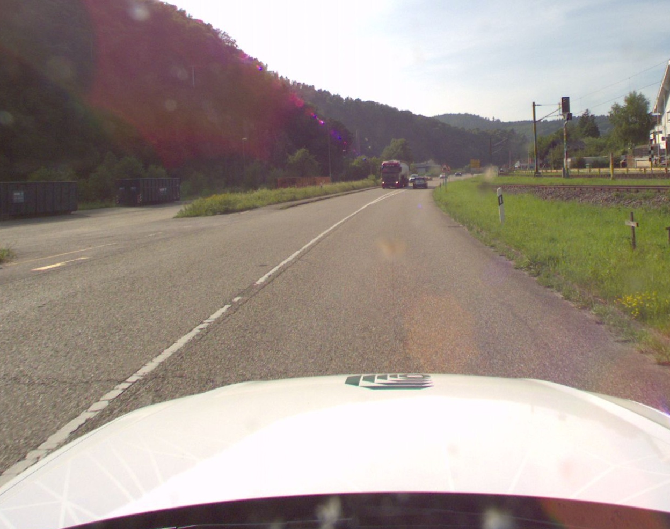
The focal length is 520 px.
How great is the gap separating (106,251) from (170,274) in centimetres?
428

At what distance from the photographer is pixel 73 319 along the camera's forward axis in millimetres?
6323

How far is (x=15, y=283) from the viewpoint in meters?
8.71

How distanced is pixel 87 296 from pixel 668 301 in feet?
23.5

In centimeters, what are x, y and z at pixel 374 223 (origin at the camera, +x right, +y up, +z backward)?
(145, 141, -1791)

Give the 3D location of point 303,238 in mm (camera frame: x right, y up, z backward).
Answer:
(-773, 724, -13976)

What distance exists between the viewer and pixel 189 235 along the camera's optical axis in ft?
50.0

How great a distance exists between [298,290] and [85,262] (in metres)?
5.32

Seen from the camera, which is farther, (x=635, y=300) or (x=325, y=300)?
(x=325, y=300)

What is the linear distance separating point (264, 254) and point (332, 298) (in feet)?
15.4

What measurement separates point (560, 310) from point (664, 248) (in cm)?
358

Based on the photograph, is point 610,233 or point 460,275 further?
point 610,233

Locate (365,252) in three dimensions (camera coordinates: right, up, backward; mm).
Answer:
(688, 262, -10993)

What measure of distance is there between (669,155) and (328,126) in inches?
1453

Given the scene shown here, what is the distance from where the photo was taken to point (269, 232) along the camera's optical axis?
51.6ft

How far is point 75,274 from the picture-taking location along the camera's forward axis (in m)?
9.37

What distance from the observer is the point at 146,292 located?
779 cm

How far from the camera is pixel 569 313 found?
19.1 ft

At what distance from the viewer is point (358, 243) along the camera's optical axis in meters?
12.6

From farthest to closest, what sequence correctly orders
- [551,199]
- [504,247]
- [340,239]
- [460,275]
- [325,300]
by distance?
[551,199] > [340,239] > [504,247] > [460,275] > [325,300]

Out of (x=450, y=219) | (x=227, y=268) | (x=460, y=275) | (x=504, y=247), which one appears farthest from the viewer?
(x=450, y=219)

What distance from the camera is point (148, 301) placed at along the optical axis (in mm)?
7104

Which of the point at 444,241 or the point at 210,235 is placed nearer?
the point at 444,241
